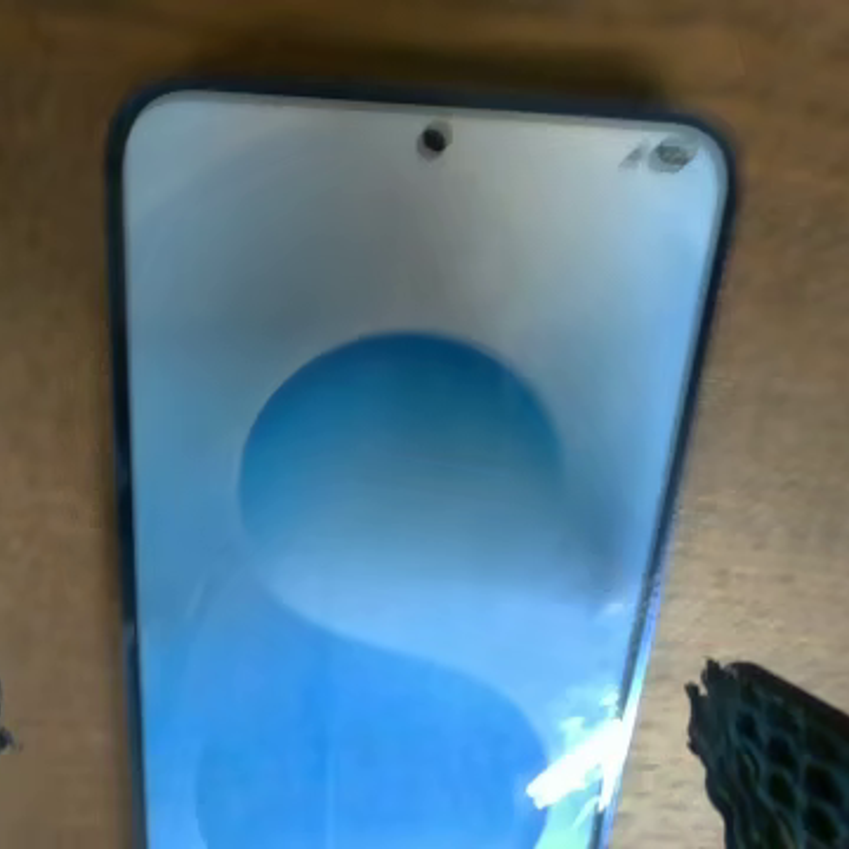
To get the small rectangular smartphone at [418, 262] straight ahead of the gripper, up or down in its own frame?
Up
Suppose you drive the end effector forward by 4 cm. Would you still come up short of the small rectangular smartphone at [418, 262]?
No
